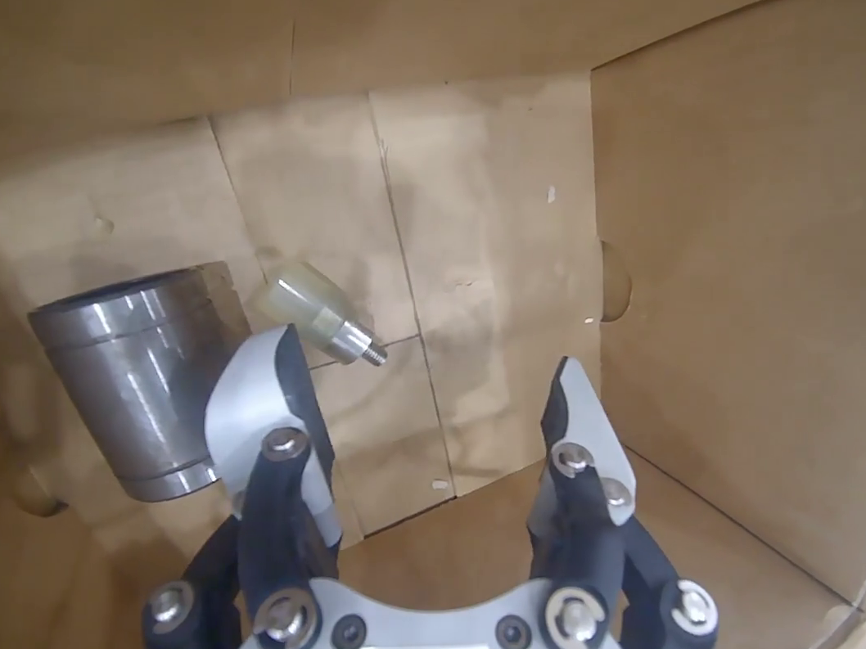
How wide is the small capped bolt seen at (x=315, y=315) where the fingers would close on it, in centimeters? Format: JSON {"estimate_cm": 2.8}
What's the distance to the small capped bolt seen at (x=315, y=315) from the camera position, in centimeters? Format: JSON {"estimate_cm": 17.0}
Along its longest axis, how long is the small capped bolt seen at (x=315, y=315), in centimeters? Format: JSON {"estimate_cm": 6.2}
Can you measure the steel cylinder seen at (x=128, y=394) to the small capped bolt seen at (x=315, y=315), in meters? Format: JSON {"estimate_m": 0.074}
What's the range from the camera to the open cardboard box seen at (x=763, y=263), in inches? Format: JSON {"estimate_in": 5.6}
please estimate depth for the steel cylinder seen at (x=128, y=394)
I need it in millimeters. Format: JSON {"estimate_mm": 116}
